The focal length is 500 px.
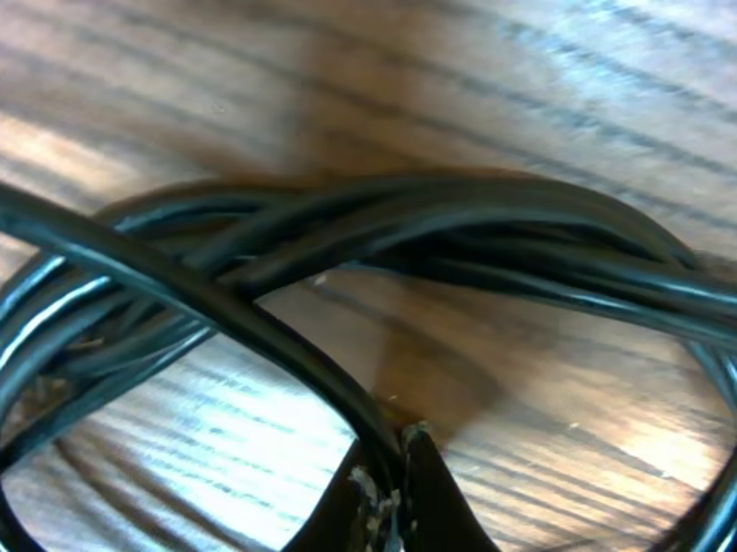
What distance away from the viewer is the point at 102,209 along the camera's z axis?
8.1 centimetres

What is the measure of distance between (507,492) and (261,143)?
0.08m

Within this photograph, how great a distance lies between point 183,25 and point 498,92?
0.04 metres

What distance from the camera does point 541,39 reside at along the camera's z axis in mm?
68

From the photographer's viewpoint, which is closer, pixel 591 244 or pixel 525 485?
pixel 591 244

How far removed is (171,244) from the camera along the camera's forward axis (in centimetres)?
7.9

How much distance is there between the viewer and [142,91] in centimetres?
7.4

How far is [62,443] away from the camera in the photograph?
10.0 centimetres

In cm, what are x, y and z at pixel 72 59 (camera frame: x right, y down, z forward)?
(-4.2, -3.1, 7.3)

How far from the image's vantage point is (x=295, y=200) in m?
0.07

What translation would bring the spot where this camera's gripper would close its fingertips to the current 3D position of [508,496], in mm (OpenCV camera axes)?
(24, 11, 6)

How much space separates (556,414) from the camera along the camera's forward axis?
0.09 metres

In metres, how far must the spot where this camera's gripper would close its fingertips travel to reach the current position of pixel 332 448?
0.01

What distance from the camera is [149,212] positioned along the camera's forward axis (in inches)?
3.06

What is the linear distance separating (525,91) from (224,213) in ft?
0.16

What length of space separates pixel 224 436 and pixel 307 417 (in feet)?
0.06

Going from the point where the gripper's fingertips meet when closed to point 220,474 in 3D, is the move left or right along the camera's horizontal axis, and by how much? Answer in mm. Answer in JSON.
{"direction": "left", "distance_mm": 35}

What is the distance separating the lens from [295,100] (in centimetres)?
7.3

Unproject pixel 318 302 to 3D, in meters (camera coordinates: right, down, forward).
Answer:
(-0.008, 0.005, 0.086)

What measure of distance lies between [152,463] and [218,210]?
57 millimetres

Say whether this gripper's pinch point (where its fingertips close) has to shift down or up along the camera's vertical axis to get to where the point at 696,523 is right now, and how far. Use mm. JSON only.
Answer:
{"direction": "down", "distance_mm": 18}

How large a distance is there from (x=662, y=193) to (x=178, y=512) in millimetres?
111

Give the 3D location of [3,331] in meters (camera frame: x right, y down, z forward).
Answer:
(-0.058, 0.009, 0.083)

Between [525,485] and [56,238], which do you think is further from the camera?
[525,485]
